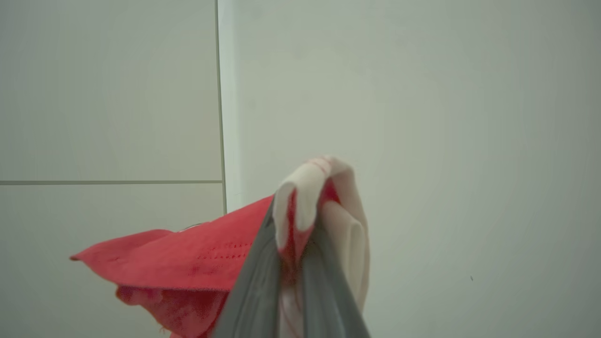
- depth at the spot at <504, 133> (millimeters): 399
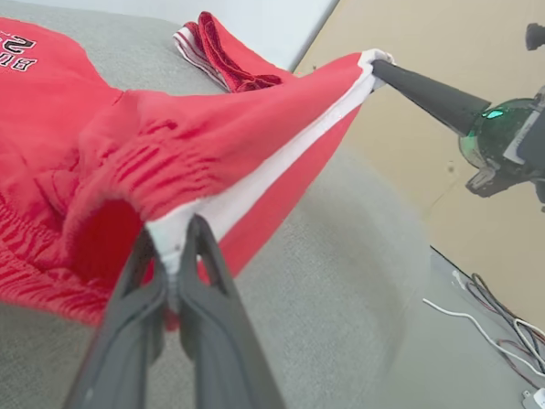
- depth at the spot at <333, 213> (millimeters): 445
